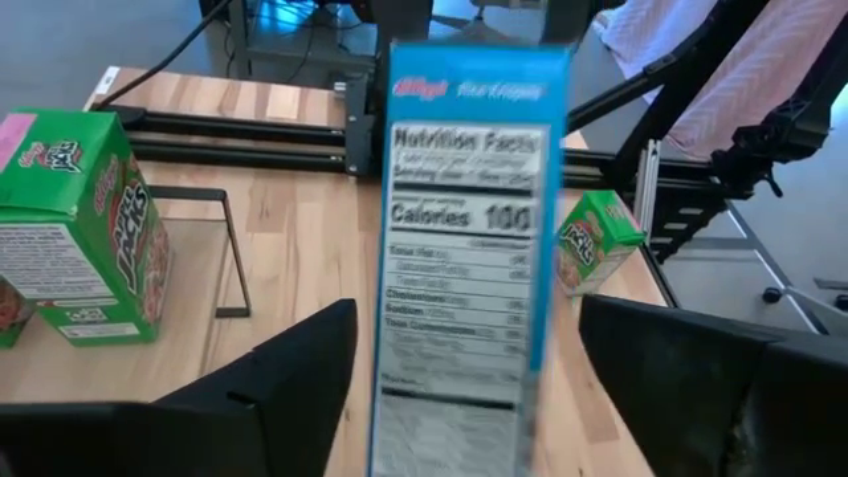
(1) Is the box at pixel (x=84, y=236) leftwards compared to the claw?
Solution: yep
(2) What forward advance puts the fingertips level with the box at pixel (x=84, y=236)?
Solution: 7.2 centimetres ahead.
